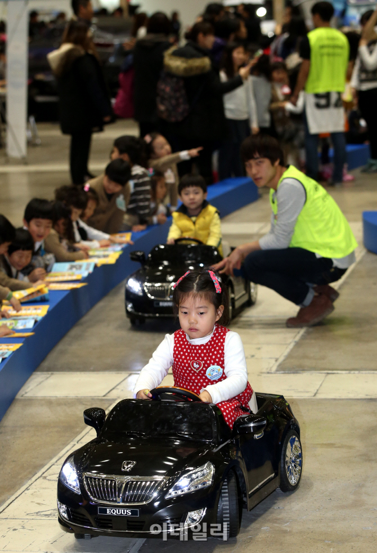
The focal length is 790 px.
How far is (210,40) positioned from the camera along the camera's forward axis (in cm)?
1059

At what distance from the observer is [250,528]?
350 cm

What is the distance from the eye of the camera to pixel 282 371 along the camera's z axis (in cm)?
546

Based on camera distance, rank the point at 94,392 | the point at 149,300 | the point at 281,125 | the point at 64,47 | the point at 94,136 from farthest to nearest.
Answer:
the point at 94,136
the point at 281,125
the point at 64,47
the point at 149,300
the point at 94,392

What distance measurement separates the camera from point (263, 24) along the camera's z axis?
25359 millimetres

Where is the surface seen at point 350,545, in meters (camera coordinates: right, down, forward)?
(0.67, 1.11, 3.28)

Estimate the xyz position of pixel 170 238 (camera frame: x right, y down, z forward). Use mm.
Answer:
(-161, -344, 7180)

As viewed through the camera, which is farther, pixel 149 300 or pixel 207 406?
pixel 149 300

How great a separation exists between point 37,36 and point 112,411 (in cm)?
2123

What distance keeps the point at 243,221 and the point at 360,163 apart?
472cm

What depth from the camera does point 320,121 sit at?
37.1 ft

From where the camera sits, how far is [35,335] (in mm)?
5844

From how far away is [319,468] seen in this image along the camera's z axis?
4.04 meters

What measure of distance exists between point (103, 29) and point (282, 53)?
10658 millimetres

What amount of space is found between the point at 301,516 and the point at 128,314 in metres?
3.30

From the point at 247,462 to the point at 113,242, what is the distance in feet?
16.4

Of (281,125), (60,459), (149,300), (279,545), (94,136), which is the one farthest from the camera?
(94,136)

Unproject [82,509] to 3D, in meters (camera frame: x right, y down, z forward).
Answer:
(-0.43, 0.94, 3.20)

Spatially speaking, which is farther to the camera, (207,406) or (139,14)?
(139,14)

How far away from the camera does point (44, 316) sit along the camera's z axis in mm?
6117

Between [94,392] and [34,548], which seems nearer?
[34,548]

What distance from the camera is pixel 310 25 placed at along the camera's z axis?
2352 centimetres

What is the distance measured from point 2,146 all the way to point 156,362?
46.1 feet
